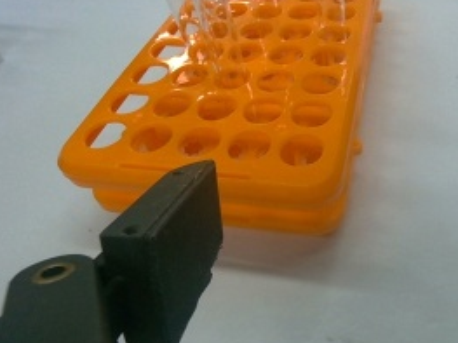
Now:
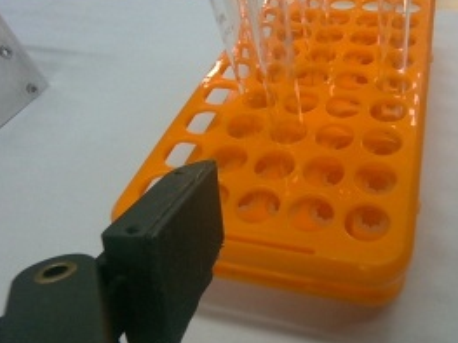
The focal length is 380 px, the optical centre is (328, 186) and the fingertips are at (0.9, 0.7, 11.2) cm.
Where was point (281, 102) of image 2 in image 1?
[226, 54]
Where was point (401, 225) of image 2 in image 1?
[333, 151]
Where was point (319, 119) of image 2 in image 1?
[261, 66]
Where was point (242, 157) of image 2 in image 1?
[187, 102]
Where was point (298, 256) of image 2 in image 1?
[234, 182]
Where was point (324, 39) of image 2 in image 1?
out of view
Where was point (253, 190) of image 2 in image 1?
[195, 129]
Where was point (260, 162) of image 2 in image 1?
[203, 106]
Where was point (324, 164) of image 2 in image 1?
[263, 104]
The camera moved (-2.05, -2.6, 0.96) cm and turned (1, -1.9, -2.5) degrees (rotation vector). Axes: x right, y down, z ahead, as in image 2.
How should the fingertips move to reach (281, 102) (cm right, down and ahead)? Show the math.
Match in image 1: (226, 54)
Lens distortion: small
Without the rotation = (226, 54) rotated by (-1, 1.9, 2.5) degrees = (246, 58)
Disparity in y = 58 - 102 = -44 px
Pixels from centre = 58 - 186 = -128 px
Depth = (focal length × move down - pixels from centre × move ahead) / disparity = (380 × (-2.6) - (-128) × 0.96) / (-44) = (-988 - (-122.88)) / (-44) = -865.12 / (-44) = 19.7 cm
Right of the camera = (x - centre x) × depth / focal length = (281 - 328) × 19.7 / 380 = -2.4 cm
Down from the camera = (y - centre y) × depth / focal length = (102 - 186) × 19.7 / 380 = -4.4 cm
Offset = (right, down, depth) - fingertips = (-2.4, -4.4, 19.7) - (0.9, 0.7, 11.2) = (-3.3, -5.1, 8.5) cm
Between the fingers? no
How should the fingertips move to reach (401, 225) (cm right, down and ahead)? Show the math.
Match in image 1: (333, 151)
Lens distortion: small
Without the rotation = (333, 151) rotated by (-1, 1.9, 2.5) degrees = (347, 158)
Disparity in y = 158 - 225 = -67 px
Pixels from centre = 158 - 186 = -28 px
Depth = (focal length × move down - pixels from centre × move ahead) / disparity = (380 × (-2.6) - (-28) × 0.96) / (-67) = (-988 - (-26.88)) / (-67) = -961.12 / (-67) = 14.3 cm
Right of the camera = (x - centre x) × depth / focal length = (401 - 328) × 14.3 / 380 = 2.7 cm
Down from the camera = (y - centre y) × depth / focal length = (225 - 186) × 14.3 / 380 = 1.5 cm
Offset = (right, down, depth) - fingertips = (2.7, 1.5, 14.3) - (0.9, 0.7, 11.2) = (1.8, 0.8, 3.1) cm
Between the fingers? no
